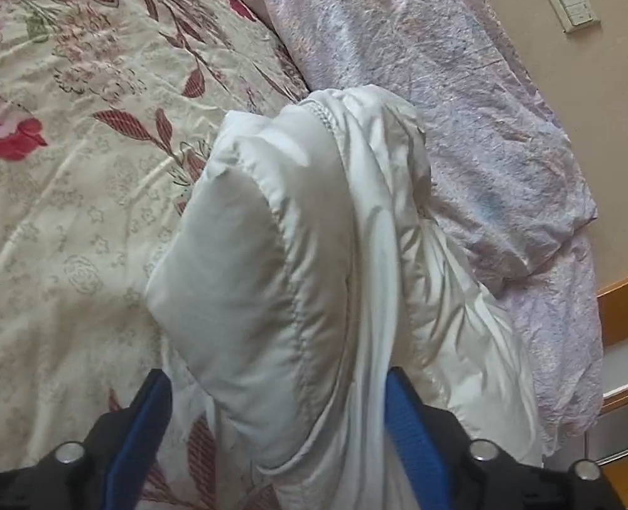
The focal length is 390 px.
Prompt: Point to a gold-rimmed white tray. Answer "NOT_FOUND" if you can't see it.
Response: NOT_FOUND

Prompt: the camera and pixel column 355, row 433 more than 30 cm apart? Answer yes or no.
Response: no

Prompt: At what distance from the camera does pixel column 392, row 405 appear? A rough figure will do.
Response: 10 cm

